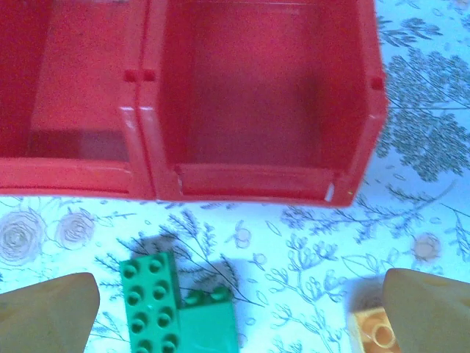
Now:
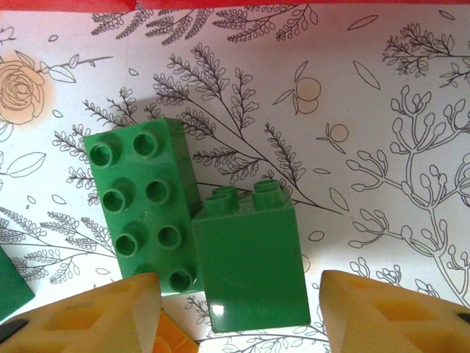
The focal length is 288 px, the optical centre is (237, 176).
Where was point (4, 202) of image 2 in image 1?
hidden
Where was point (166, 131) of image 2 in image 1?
[166, 259]
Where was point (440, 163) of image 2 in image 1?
[315, 276]
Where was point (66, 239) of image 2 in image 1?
hidden
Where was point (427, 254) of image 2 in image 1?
[315, 332]
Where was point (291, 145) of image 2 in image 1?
[235, 266]
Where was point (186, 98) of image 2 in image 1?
[177, 237]
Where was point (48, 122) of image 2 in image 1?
[91, 249]
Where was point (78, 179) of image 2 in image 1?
[105, 285]
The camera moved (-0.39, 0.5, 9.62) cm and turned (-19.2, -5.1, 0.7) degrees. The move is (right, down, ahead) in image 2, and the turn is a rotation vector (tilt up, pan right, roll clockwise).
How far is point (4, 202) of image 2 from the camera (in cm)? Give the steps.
Same point in image 1: hidden, so can't triangulate
Estimated depth ≈ 12.8 cm
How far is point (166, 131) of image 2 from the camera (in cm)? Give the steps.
Same point in image 1: (166, 259)
Lens distortion: small
Corrected for the turn = (166, 259) rotated by (19.2, 5.1, -0.7) degrees = (195, 160)
Shift in x = 195 - 166 = 29 px
Pixels from centre = 195 - 237 = -42 px
Depth = (focal length × move right - pixels from centre × move ahead) / shift = (288 × (-0.39) - (-42) × 9.62) / 29 = (-112.32 - (-404.04)) / 29 = 291.72 / 29 = 10.1 cm
